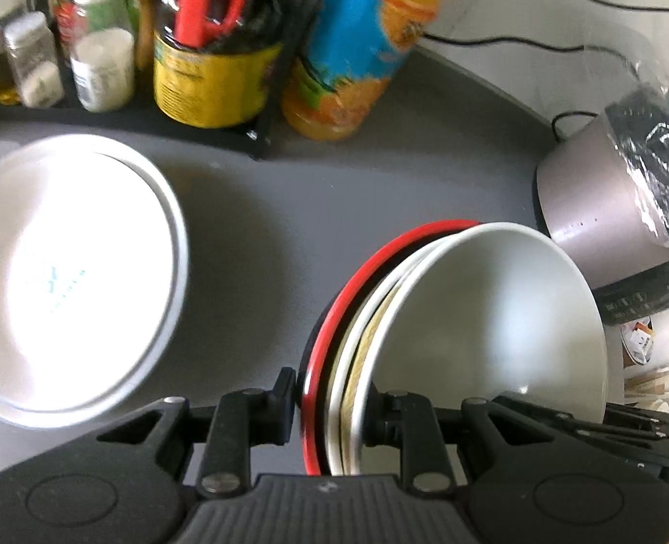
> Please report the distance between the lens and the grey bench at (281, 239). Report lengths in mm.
approx. 289 millimeters
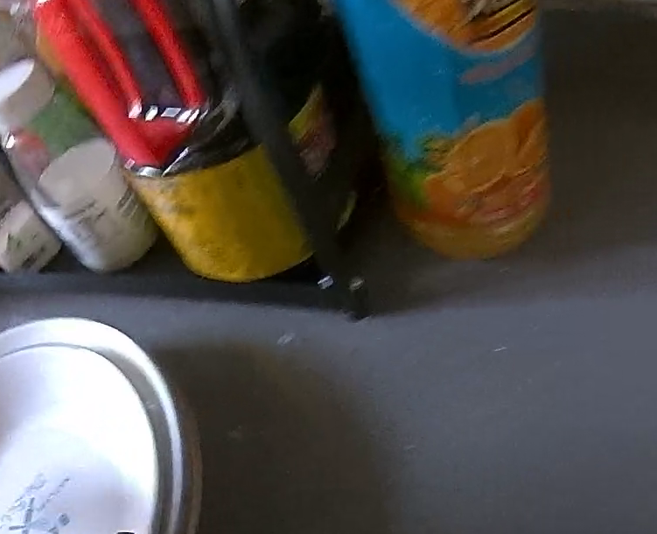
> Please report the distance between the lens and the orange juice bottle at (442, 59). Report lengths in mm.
approx. 226 millimeters
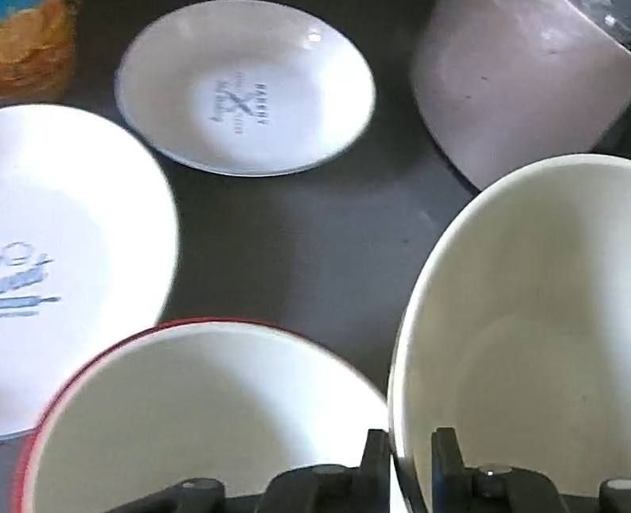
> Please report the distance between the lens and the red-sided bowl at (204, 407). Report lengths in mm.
approx. 258 millimeters
